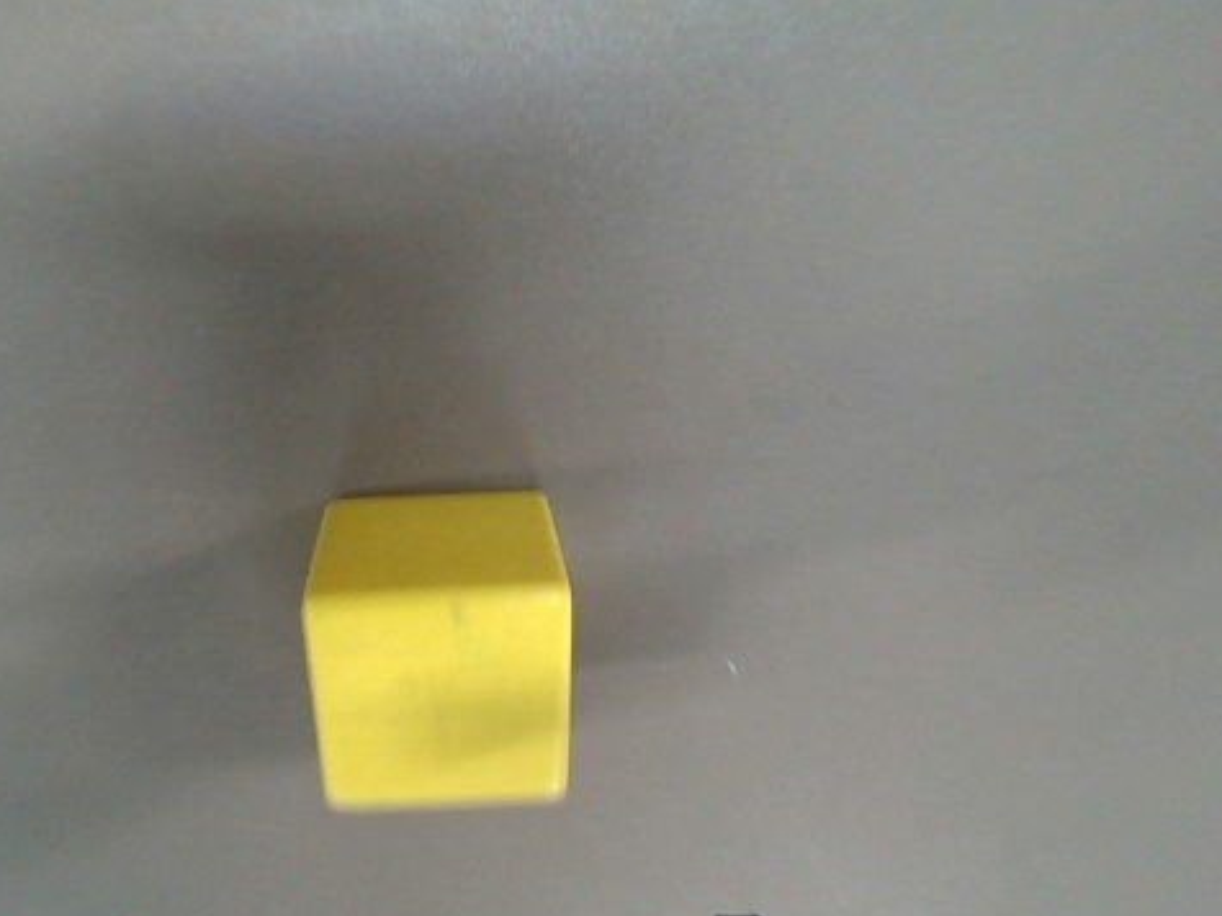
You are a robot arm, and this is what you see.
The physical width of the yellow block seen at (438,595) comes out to 2.0 inches.
